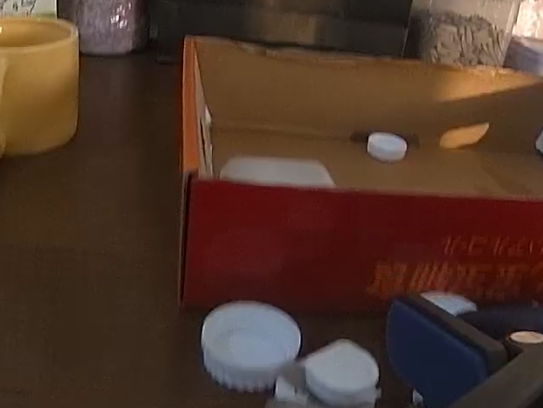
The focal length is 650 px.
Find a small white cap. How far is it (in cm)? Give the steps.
Location: (246, 339)
Edges: (201, 346), (300, 346)
Apparent span = 300 - 201 = 99 px
Actual span ≈ 4.1 cm
Distance from the camera = focal length × actual span / apparent span = 650 × 4.1 / 99 = 26.9 cm
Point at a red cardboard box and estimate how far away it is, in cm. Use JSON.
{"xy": [521, 225], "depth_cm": 27.4}
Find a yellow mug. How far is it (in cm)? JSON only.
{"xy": [9, 68], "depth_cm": 40.7}
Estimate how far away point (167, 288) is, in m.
0.32
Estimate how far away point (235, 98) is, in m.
0.49
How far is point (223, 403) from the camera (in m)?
0.25
